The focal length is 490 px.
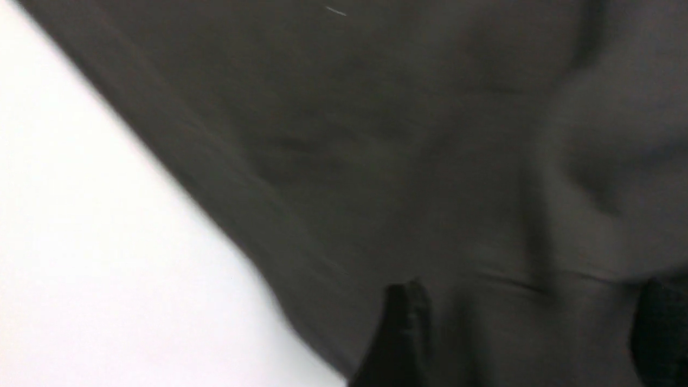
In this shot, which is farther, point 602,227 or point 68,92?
point 68,92

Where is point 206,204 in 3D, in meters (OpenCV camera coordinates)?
(-0.061, 0.005, 0.218)

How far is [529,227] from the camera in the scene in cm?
19.4

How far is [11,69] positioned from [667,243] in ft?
0.983

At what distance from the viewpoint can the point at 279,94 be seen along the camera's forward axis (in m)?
0.215

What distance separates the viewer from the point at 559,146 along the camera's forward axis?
195 millimetres

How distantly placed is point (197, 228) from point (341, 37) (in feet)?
0.346

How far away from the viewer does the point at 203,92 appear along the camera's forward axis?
0.724 ft

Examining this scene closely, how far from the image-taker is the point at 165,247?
0.222 metres

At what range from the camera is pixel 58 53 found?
9.22 inches

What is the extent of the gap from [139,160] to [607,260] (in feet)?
0.664

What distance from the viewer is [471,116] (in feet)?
0.662

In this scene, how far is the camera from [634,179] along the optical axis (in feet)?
0.625

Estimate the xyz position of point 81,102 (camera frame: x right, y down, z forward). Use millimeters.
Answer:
(-123, -43, 231)

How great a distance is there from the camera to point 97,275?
0.227m

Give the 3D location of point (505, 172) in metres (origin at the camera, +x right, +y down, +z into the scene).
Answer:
(0.065, -0.008, 0.198)

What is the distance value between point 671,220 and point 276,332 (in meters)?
0.163

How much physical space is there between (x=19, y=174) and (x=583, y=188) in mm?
253

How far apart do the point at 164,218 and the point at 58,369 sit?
88 mm
